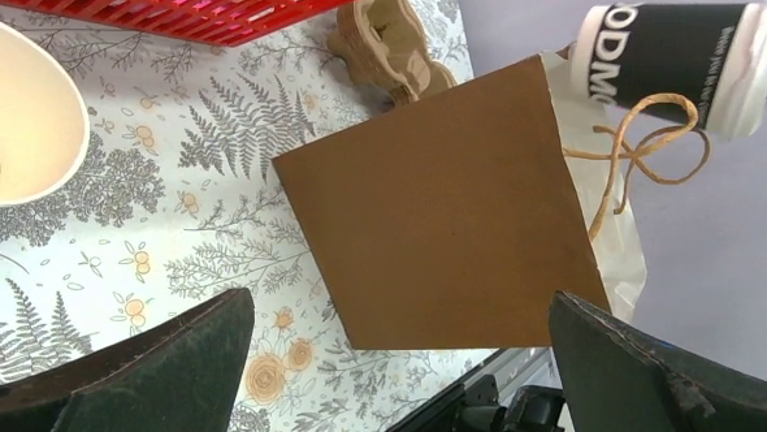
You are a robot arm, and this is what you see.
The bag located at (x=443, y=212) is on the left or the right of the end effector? right
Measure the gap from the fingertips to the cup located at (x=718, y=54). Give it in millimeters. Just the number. 269
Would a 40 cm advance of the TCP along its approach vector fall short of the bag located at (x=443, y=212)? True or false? False
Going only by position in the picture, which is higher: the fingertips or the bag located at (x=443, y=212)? The bag located at (x=443, y=212)
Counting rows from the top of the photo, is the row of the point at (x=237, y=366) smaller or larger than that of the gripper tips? Larger
